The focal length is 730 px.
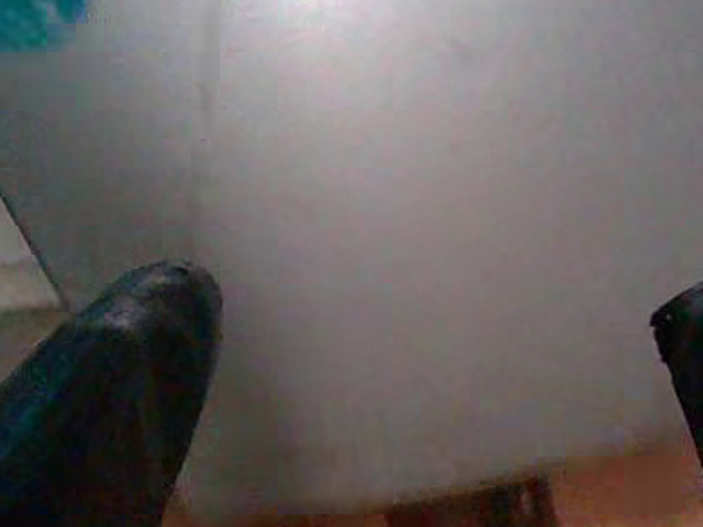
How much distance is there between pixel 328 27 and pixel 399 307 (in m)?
0.186

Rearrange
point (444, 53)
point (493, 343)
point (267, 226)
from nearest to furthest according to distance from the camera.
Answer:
point (444, 53) < point (267, 226) < point (493, 343)

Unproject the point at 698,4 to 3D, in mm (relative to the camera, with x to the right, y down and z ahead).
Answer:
(150, -112, 304)

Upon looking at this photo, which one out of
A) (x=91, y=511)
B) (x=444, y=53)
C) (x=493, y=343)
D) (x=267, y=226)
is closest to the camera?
(x=91, y=511)

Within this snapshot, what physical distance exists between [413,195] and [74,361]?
30.3 centimetres

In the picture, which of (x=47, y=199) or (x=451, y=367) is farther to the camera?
(x=451, y=367)

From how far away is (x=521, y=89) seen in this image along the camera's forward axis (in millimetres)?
326

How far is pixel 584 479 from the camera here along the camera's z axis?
63.7 centimetres

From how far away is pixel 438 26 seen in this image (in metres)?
0.298

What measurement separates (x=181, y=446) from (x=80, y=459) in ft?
0.082

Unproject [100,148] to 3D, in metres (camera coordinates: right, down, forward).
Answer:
(-0.111, -0.051, 0.328)

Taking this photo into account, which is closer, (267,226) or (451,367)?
(267,226)

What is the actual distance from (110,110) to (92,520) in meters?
0.272

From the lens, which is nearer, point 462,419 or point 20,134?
point 20,134

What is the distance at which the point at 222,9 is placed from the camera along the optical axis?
0.284 metres

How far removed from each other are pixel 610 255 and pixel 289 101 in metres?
0.215

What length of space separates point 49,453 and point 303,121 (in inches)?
10.82

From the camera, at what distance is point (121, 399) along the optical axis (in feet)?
0.243

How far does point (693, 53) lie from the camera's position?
322 mm

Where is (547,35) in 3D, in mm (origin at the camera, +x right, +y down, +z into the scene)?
(84, -98, 307)

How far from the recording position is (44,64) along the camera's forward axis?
0.295m

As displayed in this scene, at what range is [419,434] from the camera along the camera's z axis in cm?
54.7

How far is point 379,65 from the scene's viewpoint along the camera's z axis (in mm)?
309
